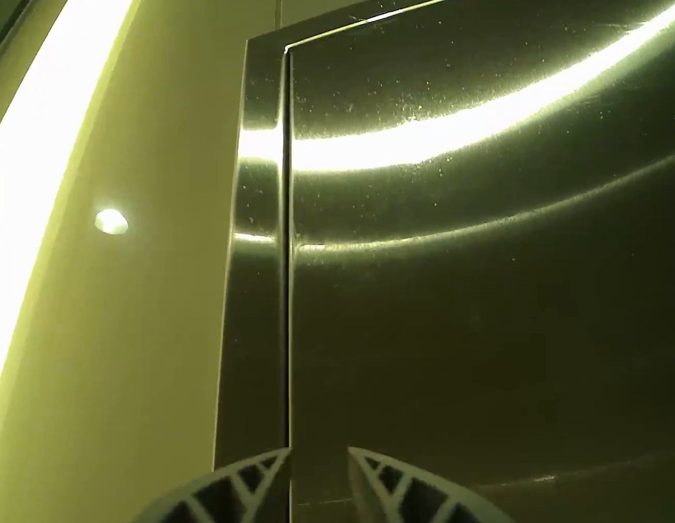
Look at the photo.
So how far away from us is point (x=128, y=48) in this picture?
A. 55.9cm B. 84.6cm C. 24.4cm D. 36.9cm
D. 36.9cm
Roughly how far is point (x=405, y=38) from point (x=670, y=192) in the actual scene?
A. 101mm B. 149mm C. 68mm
B. 149mm
